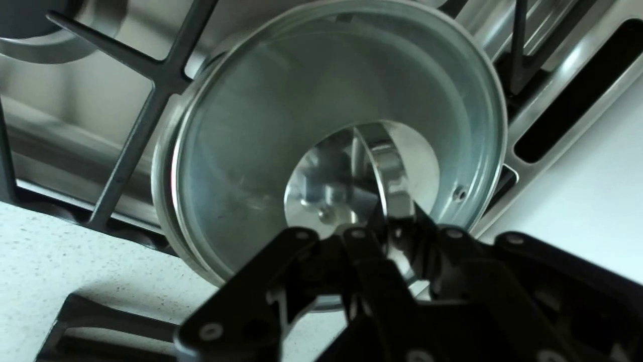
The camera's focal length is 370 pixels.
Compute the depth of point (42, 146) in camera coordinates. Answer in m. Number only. 0.302
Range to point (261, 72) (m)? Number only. 0.165
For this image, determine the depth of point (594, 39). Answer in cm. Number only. 30.2
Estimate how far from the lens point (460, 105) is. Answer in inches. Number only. 7.6
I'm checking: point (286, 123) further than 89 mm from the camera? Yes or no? Yes.
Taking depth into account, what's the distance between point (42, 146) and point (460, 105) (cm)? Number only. 32.1
